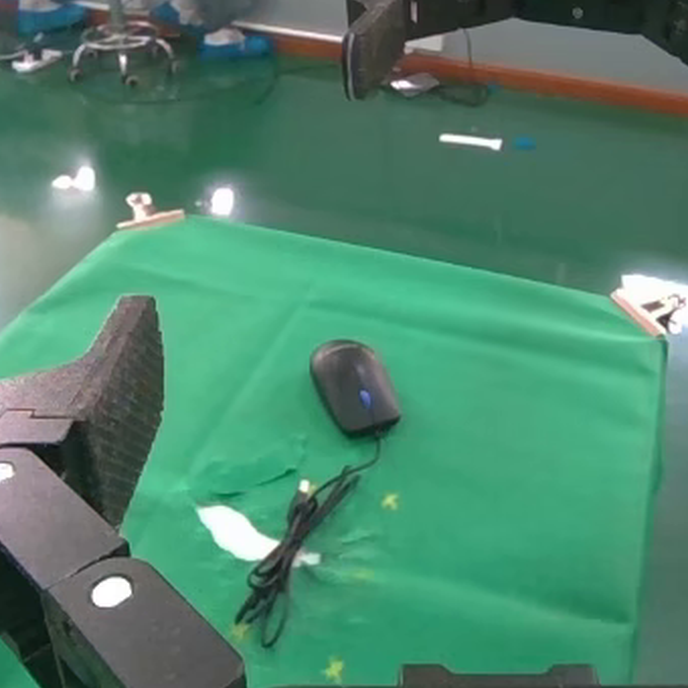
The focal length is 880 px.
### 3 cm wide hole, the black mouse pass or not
No

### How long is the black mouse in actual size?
Roughly 8.8 cm at its longest.

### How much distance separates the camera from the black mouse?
The depth is 72.2 cm.

